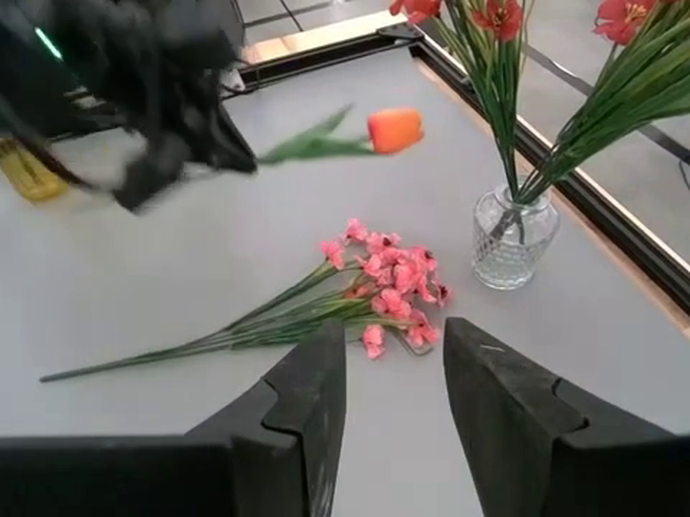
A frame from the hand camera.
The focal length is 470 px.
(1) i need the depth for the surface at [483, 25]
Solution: 11.5 inches
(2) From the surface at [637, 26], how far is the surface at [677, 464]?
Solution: 12.7 inches
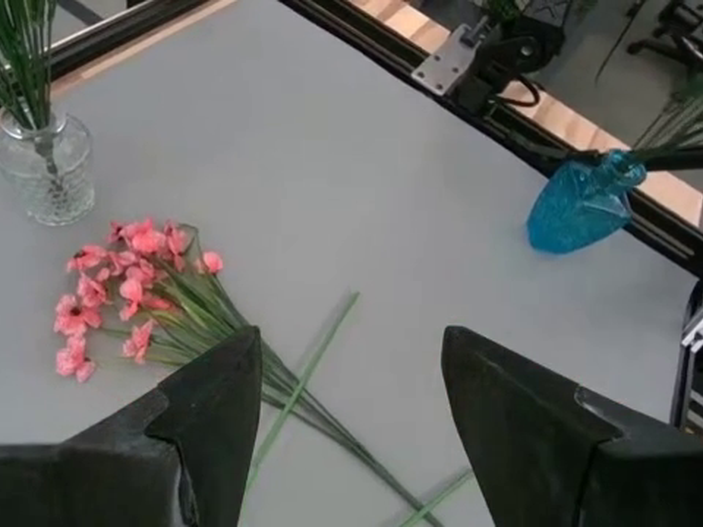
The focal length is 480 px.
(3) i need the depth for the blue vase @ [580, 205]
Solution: 20.5 inches
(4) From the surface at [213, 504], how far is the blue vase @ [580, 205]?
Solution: 20.8 inches
